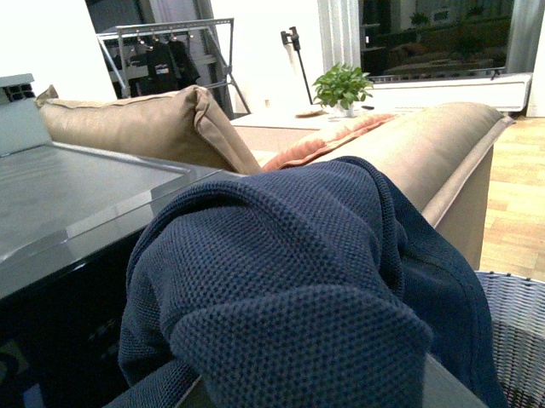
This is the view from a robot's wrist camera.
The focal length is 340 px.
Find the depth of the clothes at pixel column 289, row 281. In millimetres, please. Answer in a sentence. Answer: The estimated depth of the clothes at pixel column 289, row 281 from the camera is 61mm.
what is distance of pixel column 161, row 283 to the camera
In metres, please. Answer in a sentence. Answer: Pixel column 161, row 283 has a depth from the camera of 0.073m.
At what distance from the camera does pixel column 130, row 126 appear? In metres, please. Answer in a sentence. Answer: The z-distance from the camera to pixel column 130, row 126 is 0.699m.
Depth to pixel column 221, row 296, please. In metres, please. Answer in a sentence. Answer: Pixel column 221, row 296 is at a depth of 0.061m.
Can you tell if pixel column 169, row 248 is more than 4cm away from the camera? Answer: yes
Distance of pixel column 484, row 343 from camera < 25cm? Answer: yes
